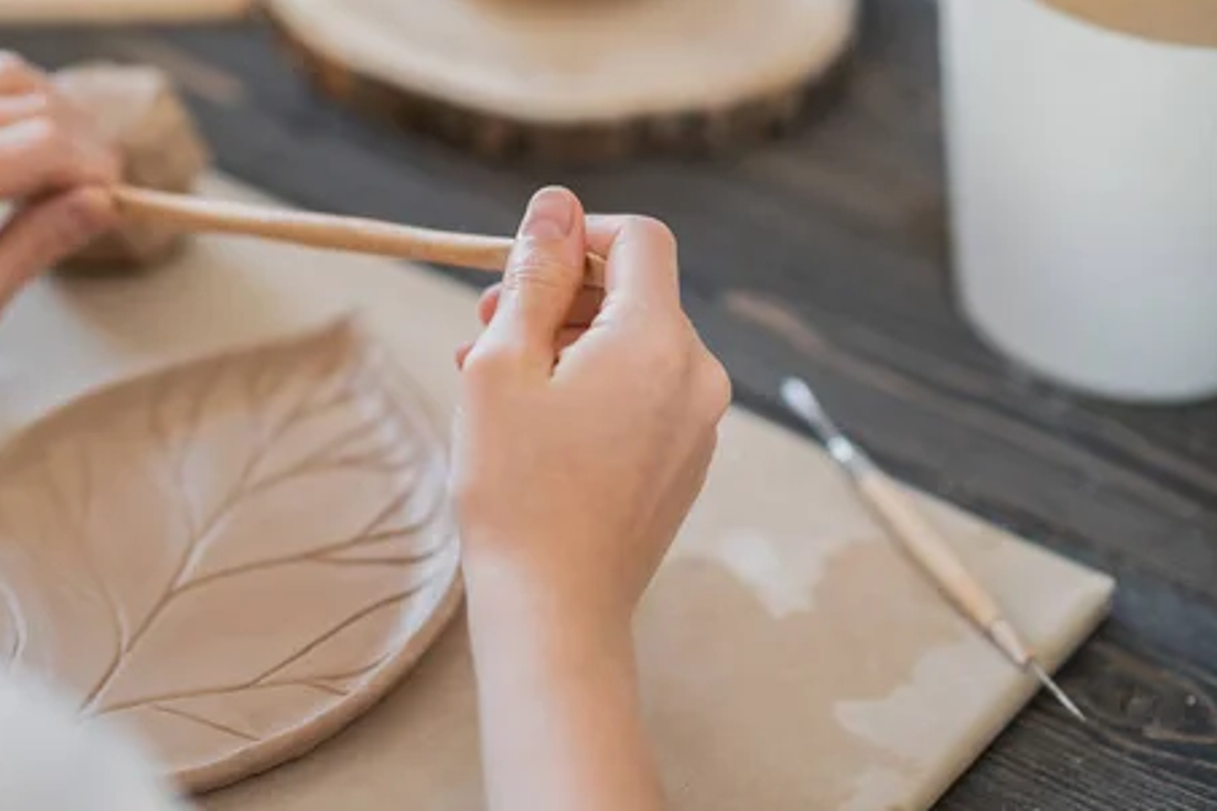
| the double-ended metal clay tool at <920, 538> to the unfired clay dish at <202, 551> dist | 21cm |
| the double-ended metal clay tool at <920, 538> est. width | 1cm |
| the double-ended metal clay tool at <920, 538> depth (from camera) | 92cm |
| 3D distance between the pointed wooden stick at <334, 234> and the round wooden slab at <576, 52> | 24cm |
